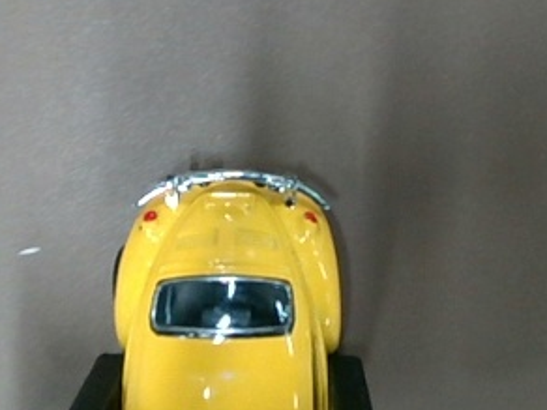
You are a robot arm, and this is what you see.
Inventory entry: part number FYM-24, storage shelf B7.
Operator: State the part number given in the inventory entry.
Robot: Part number FYM-24
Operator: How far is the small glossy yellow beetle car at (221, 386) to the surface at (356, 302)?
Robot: That's roughly 44 mm.
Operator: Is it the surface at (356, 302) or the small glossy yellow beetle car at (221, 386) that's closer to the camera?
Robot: The small glossy yellow beetle car at (221, 386) is nearer the lens.
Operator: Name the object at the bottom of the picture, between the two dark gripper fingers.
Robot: It is a toy car.
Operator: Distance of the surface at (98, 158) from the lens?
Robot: About 163 mm from the camera.
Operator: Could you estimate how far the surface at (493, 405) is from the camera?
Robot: That's 170 mm.
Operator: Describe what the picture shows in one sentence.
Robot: A glossy yellow toy beetle car with a chrome bumper sits on a plain grey surface, with dark gripper fingers on either side of it.
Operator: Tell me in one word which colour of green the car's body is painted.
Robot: Yellow
